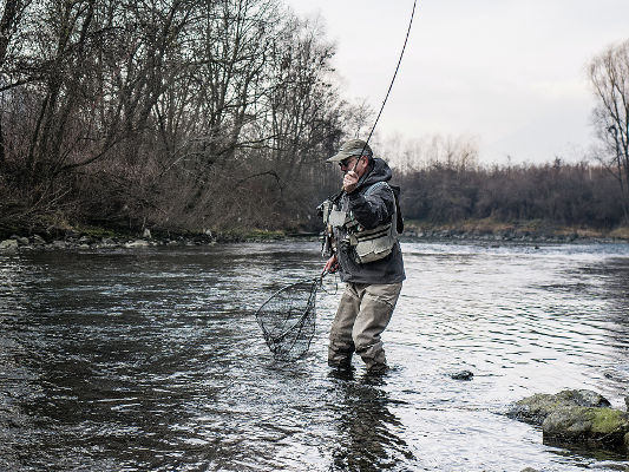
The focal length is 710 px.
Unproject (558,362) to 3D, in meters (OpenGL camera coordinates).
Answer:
(2.43, -1.26, -7.05)

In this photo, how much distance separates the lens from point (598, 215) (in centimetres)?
5557

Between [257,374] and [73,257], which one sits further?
[73,257]

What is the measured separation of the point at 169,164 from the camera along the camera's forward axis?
28778 mm

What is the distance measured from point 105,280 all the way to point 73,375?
737 cm

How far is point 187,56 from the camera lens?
28539 millimetres

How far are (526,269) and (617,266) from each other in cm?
444

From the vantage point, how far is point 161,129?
3019 centimetres

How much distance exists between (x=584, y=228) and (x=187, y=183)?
36716mm

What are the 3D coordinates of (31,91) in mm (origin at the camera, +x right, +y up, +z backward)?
(-7588, 3873, -18784)

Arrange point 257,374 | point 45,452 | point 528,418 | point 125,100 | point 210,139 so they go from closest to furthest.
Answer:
1. point 45,452
2. point 528,418
3. point 257,374
4. point 125,100
5. point 210,139

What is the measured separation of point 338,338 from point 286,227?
36455 mm

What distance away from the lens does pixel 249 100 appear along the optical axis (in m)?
36.2

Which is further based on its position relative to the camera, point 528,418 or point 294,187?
point 294,187

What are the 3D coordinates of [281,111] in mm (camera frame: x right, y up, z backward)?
(-2122, 7989, -45224)

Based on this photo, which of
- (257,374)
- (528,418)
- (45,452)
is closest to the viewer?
(45,452)

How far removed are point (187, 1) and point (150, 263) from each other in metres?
12.1

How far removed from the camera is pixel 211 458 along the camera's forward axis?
12.8 feet

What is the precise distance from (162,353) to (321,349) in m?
1.59

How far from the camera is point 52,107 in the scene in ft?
70.4

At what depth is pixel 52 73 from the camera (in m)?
17.2

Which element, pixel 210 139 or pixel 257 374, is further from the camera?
pixel 210 139

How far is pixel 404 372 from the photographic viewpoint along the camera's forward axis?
20.7ft
